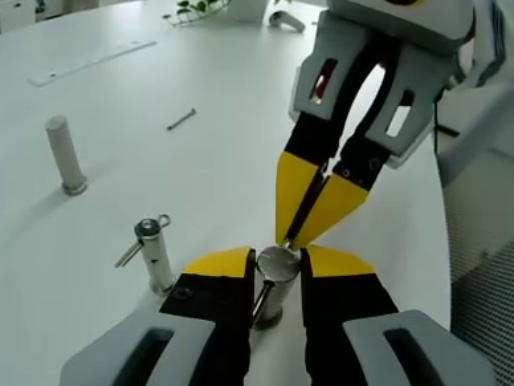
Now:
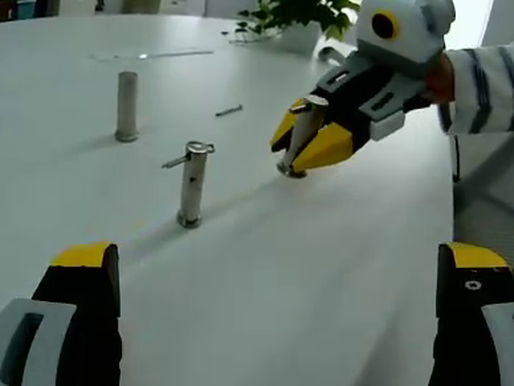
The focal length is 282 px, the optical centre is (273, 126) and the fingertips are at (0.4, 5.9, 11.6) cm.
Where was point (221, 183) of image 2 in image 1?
[189, 226]
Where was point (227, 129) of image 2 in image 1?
[182, 145]
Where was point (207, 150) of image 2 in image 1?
[161, 225]
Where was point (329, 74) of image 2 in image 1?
[308, 72]
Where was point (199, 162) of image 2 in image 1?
[155, 245]
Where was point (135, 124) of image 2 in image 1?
[80, 170]
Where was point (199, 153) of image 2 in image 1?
[152, 238]
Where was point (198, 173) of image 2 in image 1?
[157, 254]
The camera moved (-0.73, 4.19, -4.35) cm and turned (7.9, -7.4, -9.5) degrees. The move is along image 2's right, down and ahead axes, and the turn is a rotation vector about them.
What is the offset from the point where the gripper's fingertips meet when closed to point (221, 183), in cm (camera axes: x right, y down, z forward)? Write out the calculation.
Match in image 1: (189, 226)
Lens distortion: small
With the camera's turn undone = (189, 226) rotated by (-7.9, 7.4, 9.5) degrees = (205, 255)
Shift in y = 255 - 183 = 72 px
Pixels from centre = 255 - 126 = 129 px
Depth = (focal length × move down - pixels from centre × move ahead) / shift = (282 × 4.19 - 129 × (-4.35)) / 72 = (1181.58 - (-561.15)) / 72 = 1742.73 / 72 = 24.2 cm
Right of the camera = (x - centre x) × depth / focal length = (221 - 273) × 24.2 / 282 = -4.5 cm
Down from the camera = (y - centre y) × depth / focal length = (183 - 126) × 24.2 / 282 = 4.9 cm
Offset = (right, down, depth) - fingertips = (-4.5, 4.9, 24.2) - (0.4, 5.9, 11.6) = (-4.9, -1.0, 12.6) cm
Between the fingers? no
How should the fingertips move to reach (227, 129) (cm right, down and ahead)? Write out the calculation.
Match in image 1: (182, 145)
Lens distortion: small
With the camera's turn undone = (182, 145) rotated by (-7.9, 7.4, 9.5) degrees = (215, 171)
Shift in y = 171 - 129 = 42 px
Pixels from centre = 171 - 126 = 45 px
Depth = (focal length × move down - pixels from centre × move ahead) / shift = (282 × 4.19 - 45 × (-4.35)) / 42 = (1181.58 - (-195.75)) / 42 = 1377.33 / 42 = 32.8 cm
Right of the camera = (x - centre x) × depth / focal length = (227 - 273) × 32.8 / 282 = -5.4 cm
Down from the camera = (y - centre y) × depth / focal length = (129 - 126) × 32.8 / 282 = 0.3 cm
Offset = (right, down, depth) - fingertips = (-5.4, 0.3, 32.8) - (0.4, 5.9, 11.6) = (-5.8, -5.6, 21.2) cm
Between the fingers? no
